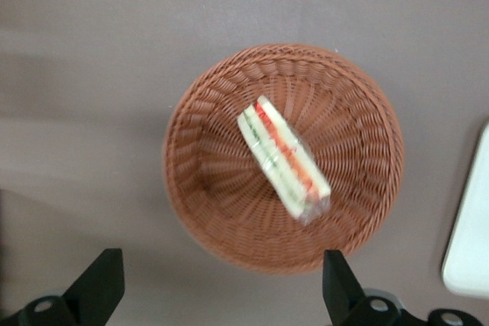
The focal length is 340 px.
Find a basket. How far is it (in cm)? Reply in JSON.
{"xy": [224, 200], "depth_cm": 47.4}
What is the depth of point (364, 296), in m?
0.113
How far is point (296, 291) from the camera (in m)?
0.514
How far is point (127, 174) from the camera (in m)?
0.476
